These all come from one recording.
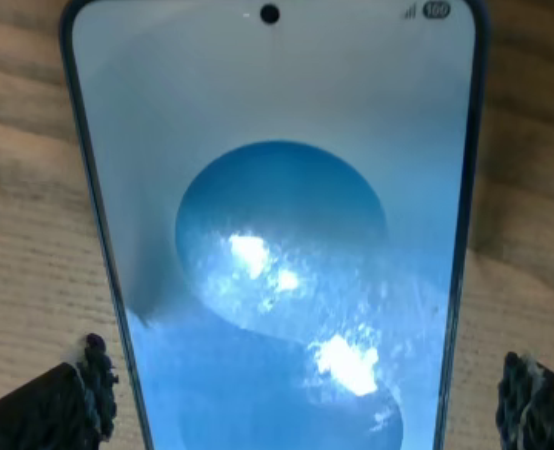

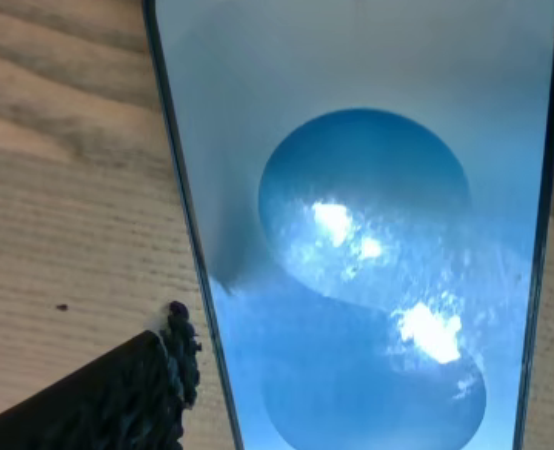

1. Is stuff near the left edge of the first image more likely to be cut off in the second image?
No.
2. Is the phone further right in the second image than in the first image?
Yes.
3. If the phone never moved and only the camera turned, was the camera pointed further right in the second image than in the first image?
No.
